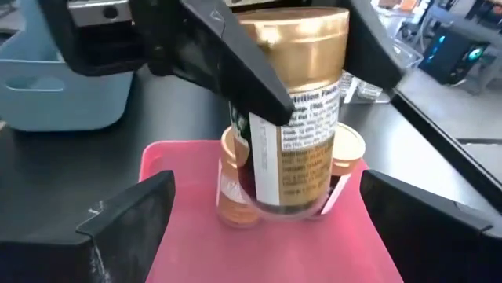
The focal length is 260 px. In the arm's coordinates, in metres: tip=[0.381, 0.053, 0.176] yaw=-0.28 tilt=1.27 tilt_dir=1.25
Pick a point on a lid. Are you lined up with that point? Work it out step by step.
Lid: at (307, 49)
Going straight down, the gripper lands at: (274, 182)
Gap right in the image: about 0.004 m
Gap up in the image: about 0.016 m
Image right, in the arm's axes = (cos(yaw), sin(yaw)) = (cos(-0.28), sin(-0.28)) = (0.961, -0.276)
Image up, in the arm's axes = (-sin(yaw), cos(yaw)) = (0.276, 0.961)
Move = gap right * image right + gap up * image up = 0.004 * (0.961, -0.276) + 0.016 * (0.276, 0.961) = (0.008, 0.014) m
New position = tip + move = (0.381, 0.053) + (0.008, 0.014) = (0.389, 0.067) m
Distance to move = sqrt(0.008^2 + 0.014^2) = 0.016 m
Lined up (within 0.02 m)? 0.016 < 0.02, so yes
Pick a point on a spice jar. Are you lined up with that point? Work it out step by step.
Spice jar: at (302, 102)
Going straight down, the gripper lands at: (274, 182)
Gap right in the image: about 0.006 m
Gap up in the image: about 0.012 m
Image right, in the arm's axes = (cos(yaw), sin(yaw)) = (cos(-0.28), sin(-0.28)) = (0.961, -0.276)
Image up, in the arm's axes = (-sin(yaw), cos(yaw)) = (0.276, 0.961)
Move = gap right * image right + gap up * image up = 0.006 * (0.961, -0.276) + 0.012 * (0.276, 0.961) = (0.009, 0.010) m
New position = tip + move = (0.381, 0.053) + (0.009, 0.010) = (0.390, 0.063) m
Distance to move = sqrt(0.009^2 + 0.010^2) = 0.013 m
Lined up (within 0.02 m)? 0.013 < 0.02, so yes
